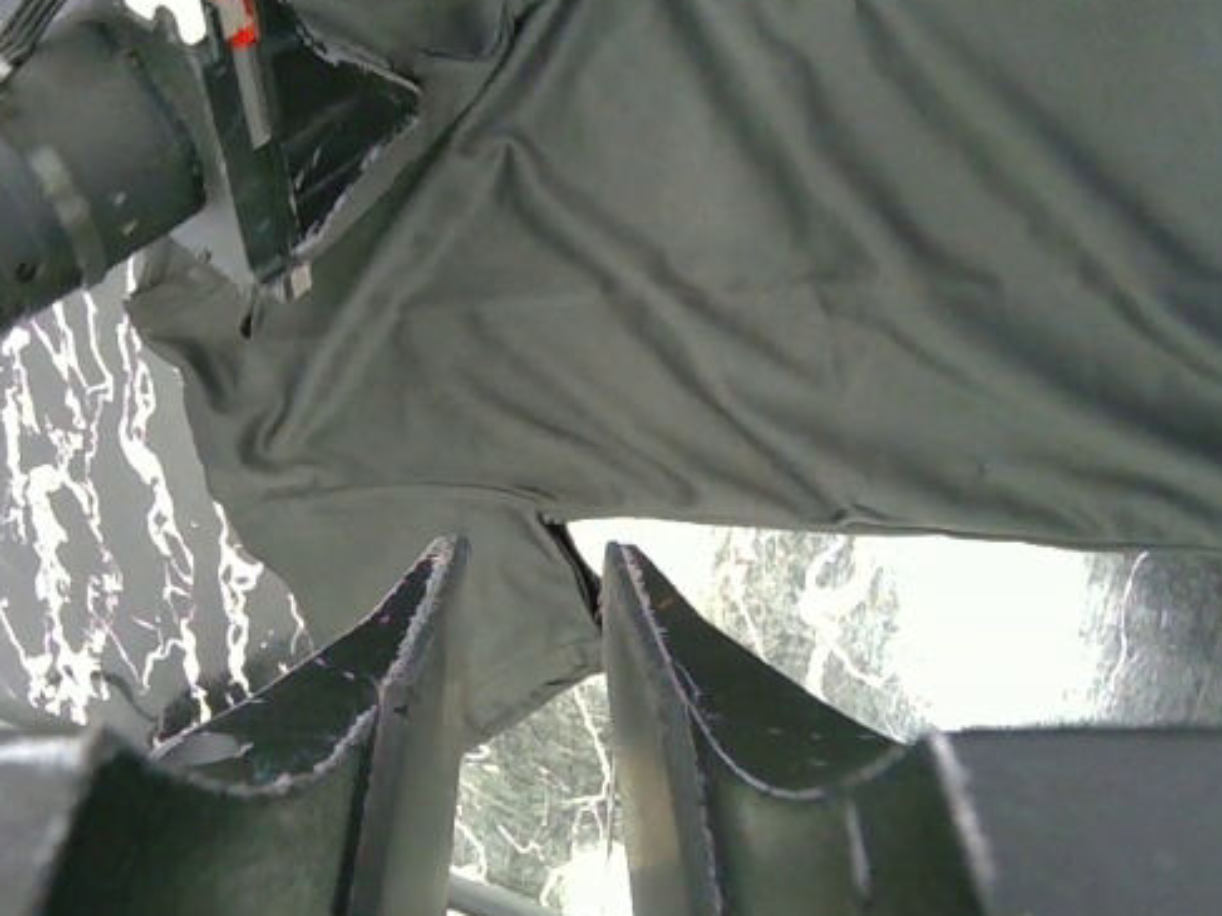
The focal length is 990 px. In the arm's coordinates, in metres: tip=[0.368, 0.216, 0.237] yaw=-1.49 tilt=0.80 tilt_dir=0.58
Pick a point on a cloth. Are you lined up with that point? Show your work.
Cloth: pixel (881, 186)
Where the gripper would land if lowered straight down: (823, 380)
Error right in the image ~ 0.017 m
Error up in the image ~ 0.066 m
Image right, in the arm's axes = (cos(yaw), sin(yaw)) = (cos(-1.49), sin(-1.49)) = (0.081, -0.997)
Image up, in the arm's axes = (-sin(yaw), cos(yaw)) = (0.997, 0.081)
Move = error right * image right + error up * image up = 0.017 * (0.081, -0.997) + 0.066 * (0.997, 0.081) = (0.067, -0.012) m
New position = tip + move = (0.368, 0.216) + (0.067, -0.012) = (0.435, 0.204) m
Length of the move = sqrt(0.067**2 + (-0.012)**2) = 0.068 m
Lined up (within 0.02 m)? 0.068 >= 0.02, so no
